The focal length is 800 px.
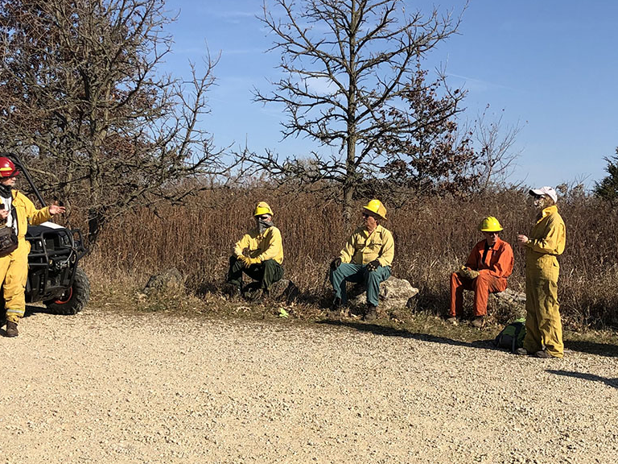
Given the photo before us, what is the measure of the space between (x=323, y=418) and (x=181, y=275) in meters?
6.31

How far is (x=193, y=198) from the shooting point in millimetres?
13690

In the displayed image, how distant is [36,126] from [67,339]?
613 cm

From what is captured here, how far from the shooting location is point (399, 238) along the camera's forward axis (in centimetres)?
1374

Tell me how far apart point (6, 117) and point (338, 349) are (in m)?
8.02

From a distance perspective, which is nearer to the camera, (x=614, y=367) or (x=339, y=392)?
(x=339, y=392)

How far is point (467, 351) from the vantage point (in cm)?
809

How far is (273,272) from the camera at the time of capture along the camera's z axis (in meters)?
10.4

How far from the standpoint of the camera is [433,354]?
792cm

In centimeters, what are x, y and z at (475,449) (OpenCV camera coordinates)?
(103, 135, 503)

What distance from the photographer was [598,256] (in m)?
12.9

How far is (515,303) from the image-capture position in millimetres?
9692

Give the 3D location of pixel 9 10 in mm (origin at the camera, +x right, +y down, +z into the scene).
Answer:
(-6685, -4928, 17483)

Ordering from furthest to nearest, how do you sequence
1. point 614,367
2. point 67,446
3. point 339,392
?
point 614,367, point 339,392, point 67,446

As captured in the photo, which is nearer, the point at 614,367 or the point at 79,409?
the point at 79,409

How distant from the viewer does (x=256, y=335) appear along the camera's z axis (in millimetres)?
8695

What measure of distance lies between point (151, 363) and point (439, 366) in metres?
2.60

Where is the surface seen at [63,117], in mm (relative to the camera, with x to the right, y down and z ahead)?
(-3993, -1869, 12835)

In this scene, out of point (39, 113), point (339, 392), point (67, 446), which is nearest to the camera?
point (67, 446)

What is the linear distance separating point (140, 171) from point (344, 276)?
4.59 meters

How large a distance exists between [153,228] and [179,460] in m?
9.41

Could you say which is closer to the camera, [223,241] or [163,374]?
[163,374]

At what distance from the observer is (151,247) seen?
13550mm
